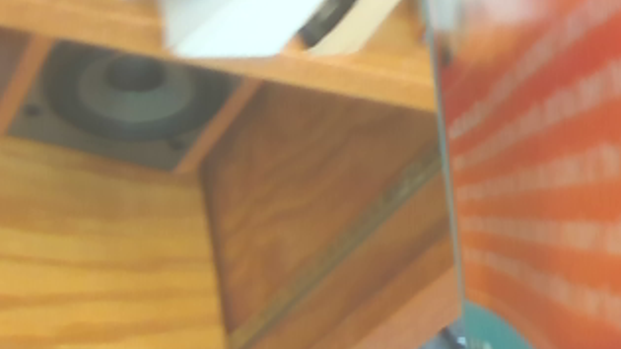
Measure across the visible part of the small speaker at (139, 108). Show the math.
Real span ≈ 11.6 cm
Endpoints: (32, 84), (205, 124)
Span in the image = √((205 - 32)² + (124 - 84)²) = 178 px
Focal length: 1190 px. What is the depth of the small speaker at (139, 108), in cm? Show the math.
Distance = focal length × real span / span in the image = 1190 × 11.6 / 178 = 77.6 cm
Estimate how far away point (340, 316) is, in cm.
68.0
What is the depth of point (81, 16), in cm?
44.9
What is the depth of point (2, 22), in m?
0.45
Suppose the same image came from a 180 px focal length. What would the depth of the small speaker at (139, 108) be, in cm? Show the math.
Distance = focal length × real span / span in the image = 180 × 11.6 / 178 = 11.7 cm
